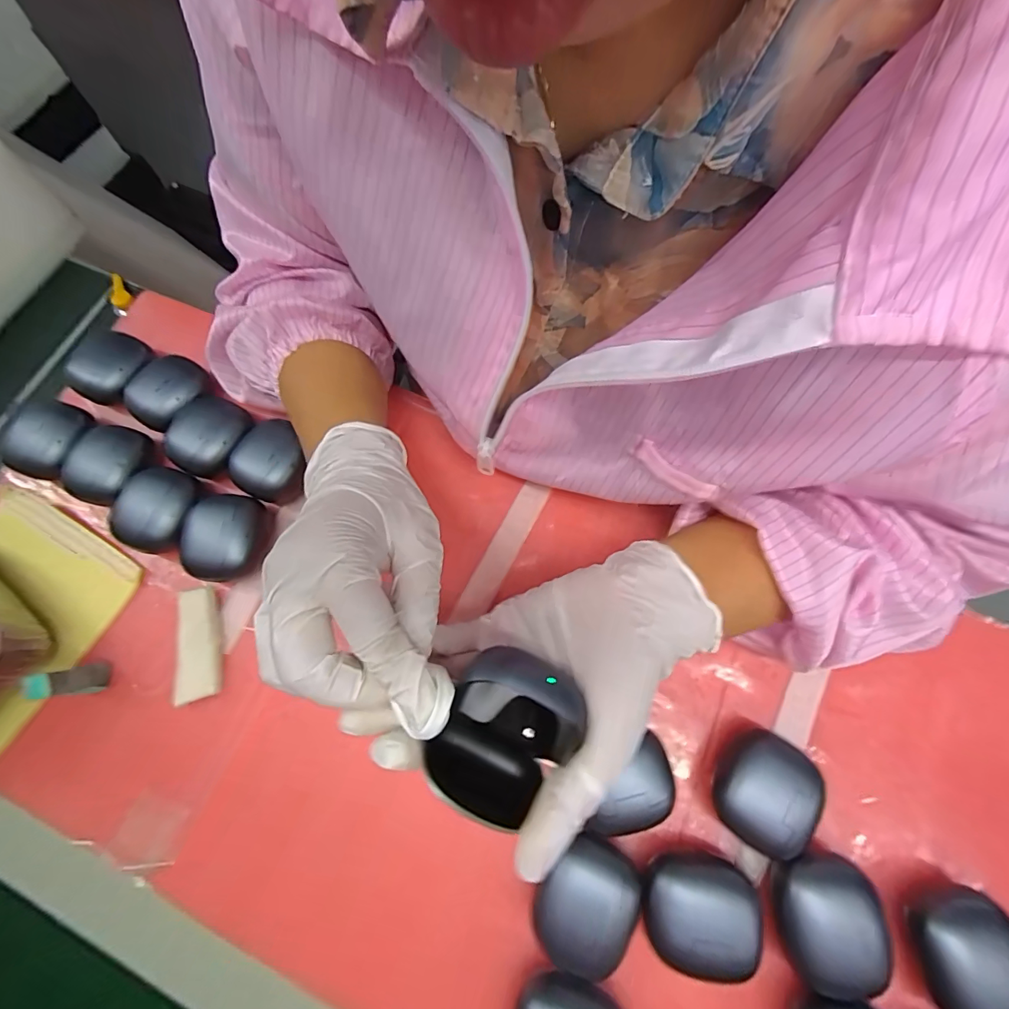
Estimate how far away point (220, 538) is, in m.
0.276
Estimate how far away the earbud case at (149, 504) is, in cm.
29.9
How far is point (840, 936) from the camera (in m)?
0.210
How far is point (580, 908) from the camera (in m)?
0.214
